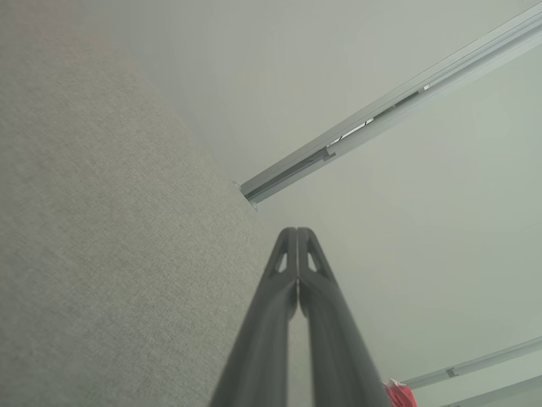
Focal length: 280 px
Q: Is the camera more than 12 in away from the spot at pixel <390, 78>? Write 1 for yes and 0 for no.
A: 1
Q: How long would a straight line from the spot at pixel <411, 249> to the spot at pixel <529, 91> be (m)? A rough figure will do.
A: approx. 0.48 m
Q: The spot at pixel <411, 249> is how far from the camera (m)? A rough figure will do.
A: approx. 0.78 m
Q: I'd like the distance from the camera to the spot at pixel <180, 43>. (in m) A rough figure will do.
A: approx. 0.63 m
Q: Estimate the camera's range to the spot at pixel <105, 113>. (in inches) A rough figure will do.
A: approx. 10 in
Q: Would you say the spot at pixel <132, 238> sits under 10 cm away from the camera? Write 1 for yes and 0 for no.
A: 0
